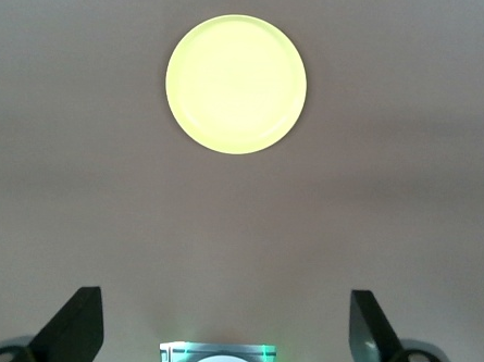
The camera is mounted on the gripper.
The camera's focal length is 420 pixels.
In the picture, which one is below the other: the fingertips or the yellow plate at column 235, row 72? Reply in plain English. In the picture, the fingertips are below the yellow plate at column 235, row 72.
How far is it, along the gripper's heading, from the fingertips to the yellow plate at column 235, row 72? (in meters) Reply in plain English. Projected onto the approach axis, the distance from the fingertips to the yellow plate at column 235, row 72 comes to 0.413 m.
